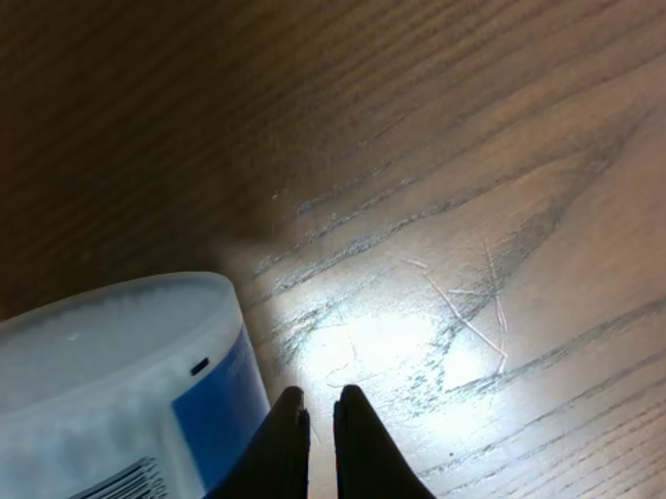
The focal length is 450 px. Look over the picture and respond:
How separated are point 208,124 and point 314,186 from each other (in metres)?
0.035

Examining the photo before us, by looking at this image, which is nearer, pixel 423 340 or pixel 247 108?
pixel 247 108

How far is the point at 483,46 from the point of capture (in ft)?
0.420

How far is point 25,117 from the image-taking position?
0.397ft

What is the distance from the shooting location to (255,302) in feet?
0.464

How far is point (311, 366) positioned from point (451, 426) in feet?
0.184

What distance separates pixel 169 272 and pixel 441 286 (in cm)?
8.5

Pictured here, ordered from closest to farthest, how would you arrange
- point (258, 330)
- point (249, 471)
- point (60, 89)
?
point (249, 471) → point (60, 89) → point (258, 330)

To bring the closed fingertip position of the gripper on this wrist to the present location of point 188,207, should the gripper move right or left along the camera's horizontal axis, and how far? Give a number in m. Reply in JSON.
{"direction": "left", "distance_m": 0.039}

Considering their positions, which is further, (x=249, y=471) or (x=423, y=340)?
(x=423, y=340)

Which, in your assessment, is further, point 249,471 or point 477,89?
point 477,89

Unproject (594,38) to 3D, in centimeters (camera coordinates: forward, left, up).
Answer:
(13.0, -7.5, 6.1)

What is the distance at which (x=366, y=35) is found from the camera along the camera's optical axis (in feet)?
0.408

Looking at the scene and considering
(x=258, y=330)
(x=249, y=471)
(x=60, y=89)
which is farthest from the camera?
(x=258, y=330)

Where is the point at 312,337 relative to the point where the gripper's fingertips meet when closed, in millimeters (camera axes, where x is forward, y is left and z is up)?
(52, 3, 5)

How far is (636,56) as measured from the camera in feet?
0.436

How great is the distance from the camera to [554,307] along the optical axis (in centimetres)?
15.2

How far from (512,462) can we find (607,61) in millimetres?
139

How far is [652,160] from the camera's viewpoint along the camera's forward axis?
5.58 inches

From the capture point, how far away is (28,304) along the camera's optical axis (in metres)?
0.135

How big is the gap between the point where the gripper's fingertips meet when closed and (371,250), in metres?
0.059

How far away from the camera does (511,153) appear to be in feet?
0.449

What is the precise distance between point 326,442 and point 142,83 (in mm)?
129

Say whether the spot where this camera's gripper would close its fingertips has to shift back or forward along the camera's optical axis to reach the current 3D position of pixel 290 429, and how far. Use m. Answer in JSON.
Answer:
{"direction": "back", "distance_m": 0.022}

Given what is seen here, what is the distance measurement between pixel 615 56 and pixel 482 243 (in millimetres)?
66

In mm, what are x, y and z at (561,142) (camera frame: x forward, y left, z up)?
(137, -69, 32)

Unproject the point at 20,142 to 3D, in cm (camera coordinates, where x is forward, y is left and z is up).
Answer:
(12.3, 8.8, 3.0)
